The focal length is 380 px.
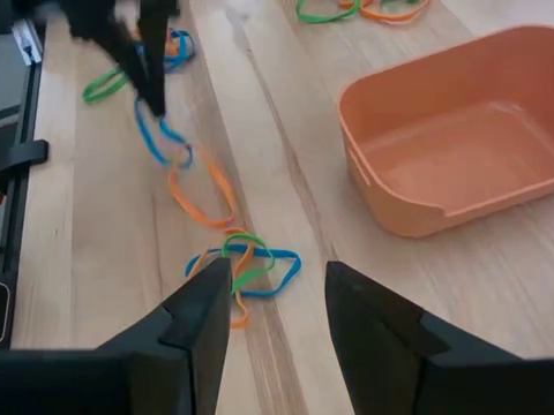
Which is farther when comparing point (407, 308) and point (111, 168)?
point (111, 168)

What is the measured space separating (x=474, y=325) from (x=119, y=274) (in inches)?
8.99

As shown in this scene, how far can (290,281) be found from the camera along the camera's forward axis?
24.4 cm

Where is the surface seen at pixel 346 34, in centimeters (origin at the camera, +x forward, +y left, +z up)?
(36.8, -6.6, 16.7)

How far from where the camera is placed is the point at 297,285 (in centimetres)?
24.3

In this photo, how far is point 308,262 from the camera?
0.250 m

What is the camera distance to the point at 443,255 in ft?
0.795

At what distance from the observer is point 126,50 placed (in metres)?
0.236

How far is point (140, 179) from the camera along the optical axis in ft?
1.000

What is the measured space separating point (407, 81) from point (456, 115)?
0.059m

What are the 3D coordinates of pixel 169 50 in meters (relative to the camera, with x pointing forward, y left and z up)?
(0.371, 0.109, 0.159)

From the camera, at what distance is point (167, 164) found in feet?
1.017

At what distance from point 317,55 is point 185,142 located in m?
0.150

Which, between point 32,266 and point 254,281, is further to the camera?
point 32,266

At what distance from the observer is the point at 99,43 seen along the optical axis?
0.747ft

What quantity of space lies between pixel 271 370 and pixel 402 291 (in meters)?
0.092

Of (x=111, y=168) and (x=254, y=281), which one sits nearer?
(x=254, y=281)
